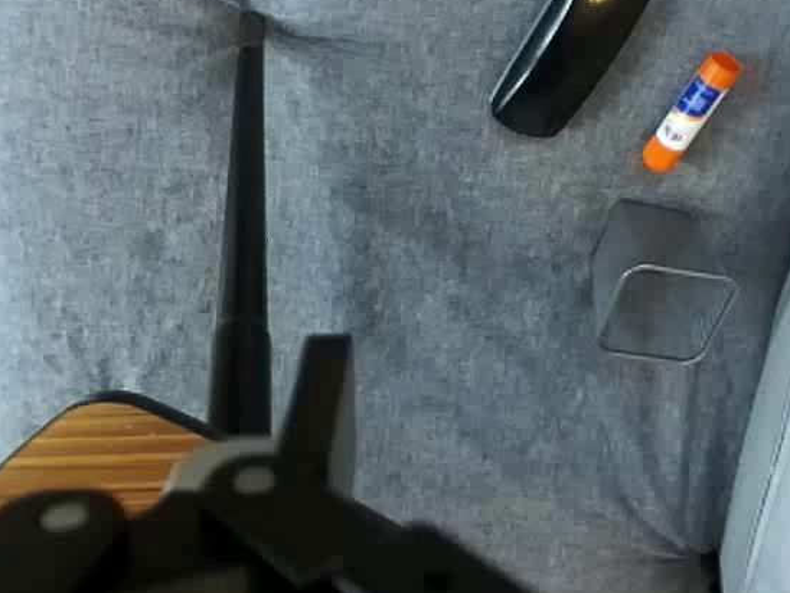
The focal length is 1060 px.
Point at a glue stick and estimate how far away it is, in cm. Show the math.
Position in the image: (691, 110)
Endpoints: (650, 169), (731, 55)
Size in the image = sqrt((731 - 650)**2 + (169 - 55)**2) = 140 px
Physical size ~ 10.7 cm
Depth = focal length * physical size / size in the image = 1060 * 10.7 / 140 = 81.0 cm
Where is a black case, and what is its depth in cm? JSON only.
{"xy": [577, 39], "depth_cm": 76.4}
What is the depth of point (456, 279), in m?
0.90
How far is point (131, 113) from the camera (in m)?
0.81
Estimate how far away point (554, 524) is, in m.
1.03
